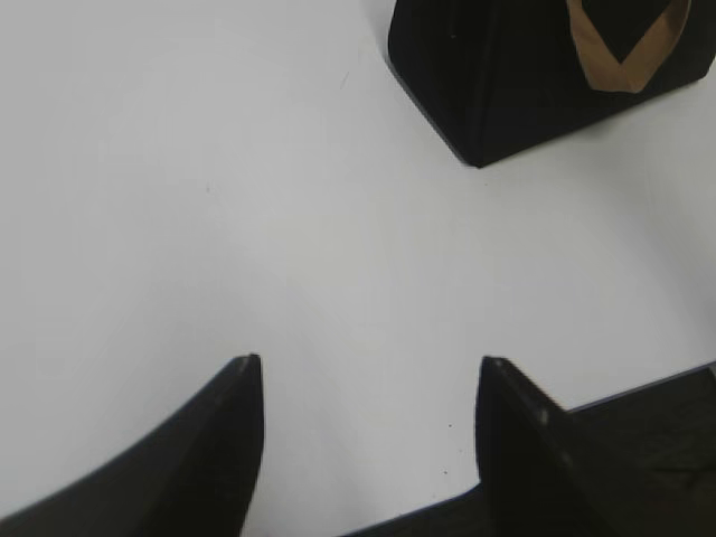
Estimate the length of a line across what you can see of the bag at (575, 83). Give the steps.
True size ≈ 23.4 cm
Endpoints: (405, 83), (688, 83)
Apparent size = 688 - 405 = 283 px
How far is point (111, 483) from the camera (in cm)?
7.2
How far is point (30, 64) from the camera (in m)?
0.502
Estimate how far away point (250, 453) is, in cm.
10.9
